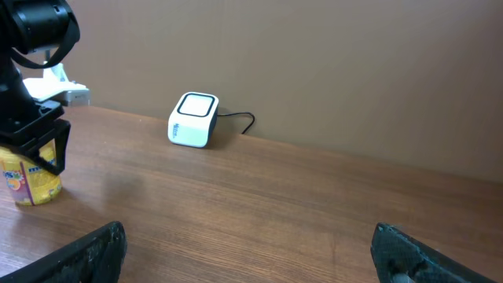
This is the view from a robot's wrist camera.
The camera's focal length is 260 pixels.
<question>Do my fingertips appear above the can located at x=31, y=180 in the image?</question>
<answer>no</answer>
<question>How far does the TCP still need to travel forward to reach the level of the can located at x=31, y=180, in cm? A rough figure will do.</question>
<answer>20 centimeters</answer>
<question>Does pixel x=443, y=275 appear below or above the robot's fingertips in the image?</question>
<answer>below</answer>
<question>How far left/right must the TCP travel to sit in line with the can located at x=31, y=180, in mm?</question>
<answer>283 millimeters left</answer>
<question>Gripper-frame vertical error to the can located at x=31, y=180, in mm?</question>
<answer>111 millimeters down</answer>
